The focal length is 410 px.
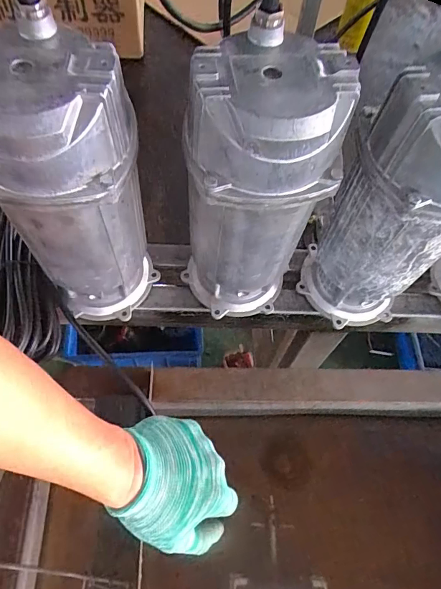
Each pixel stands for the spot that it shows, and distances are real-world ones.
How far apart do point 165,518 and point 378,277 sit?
31.0 centimetres

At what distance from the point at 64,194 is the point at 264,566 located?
50.5cm

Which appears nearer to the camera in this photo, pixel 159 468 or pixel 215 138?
pixel 215 138

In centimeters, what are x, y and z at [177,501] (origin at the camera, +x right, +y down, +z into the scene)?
(-3.7, 17.7, 34.7)

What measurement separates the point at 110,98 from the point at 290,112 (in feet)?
0.41

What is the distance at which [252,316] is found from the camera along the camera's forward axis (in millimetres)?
531

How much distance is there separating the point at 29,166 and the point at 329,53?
0.23 metres

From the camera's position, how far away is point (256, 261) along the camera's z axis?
40.6 cm

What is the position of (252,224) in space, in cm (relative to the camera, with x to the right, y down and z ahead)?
(2.8, -6.0, 35.3)

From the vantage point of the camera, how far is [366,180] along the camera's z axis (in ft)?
1.17

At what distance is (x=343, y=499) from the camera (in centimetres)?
53.7

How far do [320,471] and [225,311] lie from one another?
10.09 inches

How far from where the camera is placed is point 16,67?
27.3 centimetres

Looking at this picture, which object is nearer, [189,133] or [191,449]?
[189,133]

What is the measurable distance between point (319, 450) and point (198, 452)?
246mm

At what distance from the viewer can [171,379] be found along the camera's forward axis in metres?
0.48

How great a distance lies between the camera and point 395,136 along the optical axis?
315 millimetres

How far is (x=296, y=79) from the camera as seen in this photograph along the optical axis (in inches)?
11.29

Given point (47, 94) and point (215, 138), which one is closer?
point (47, 94)

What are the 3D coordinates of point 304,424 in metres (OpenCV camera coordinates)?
(0.116, 0.179, 0.559)

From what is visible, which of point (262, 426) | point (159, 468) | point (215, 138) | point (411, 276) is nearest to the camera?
point (215, 138)

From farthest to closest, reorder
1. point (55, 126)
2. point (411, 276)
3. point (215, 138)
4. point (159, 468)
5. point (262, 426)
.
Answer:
point (262, 426), point (411, 276), point (159, 468), point (215, 138), point (55, 126)

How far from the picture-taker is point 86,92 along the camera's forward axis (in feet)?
0.88
